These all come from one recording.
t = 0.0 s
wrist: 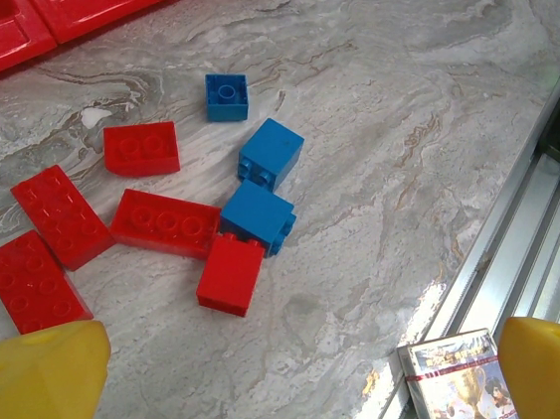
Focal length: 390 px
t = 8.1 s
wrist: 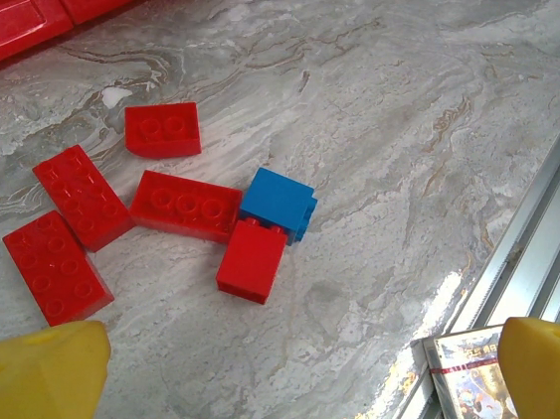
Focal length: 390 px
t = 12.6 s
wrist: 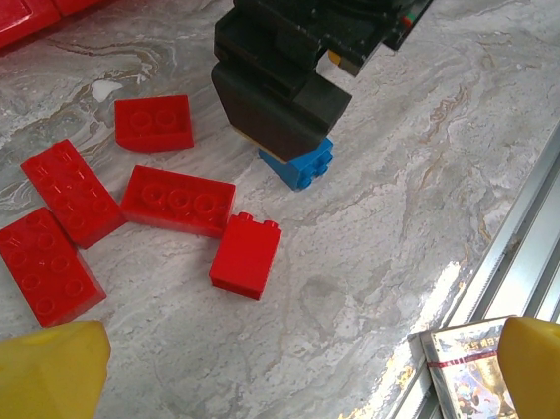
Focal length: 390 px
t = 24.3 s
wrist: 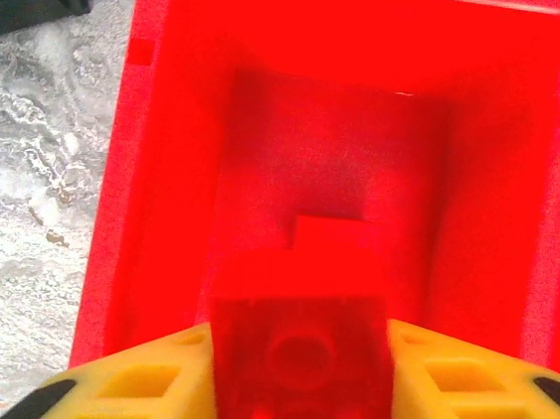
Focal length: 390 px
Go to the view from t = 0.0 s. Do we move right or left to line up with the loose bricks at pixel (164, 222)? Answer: Left
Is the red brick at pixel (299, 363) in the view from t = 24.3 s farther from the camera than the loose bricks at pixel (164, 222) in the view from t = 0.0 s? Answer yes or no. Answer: No
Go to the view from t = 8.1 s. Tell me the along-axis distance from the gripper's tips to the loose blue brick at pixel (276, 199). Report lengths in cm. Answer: About 14.9 centimetres
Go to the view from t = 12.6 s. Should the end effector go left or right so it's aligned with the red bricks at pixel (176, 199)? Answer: Left
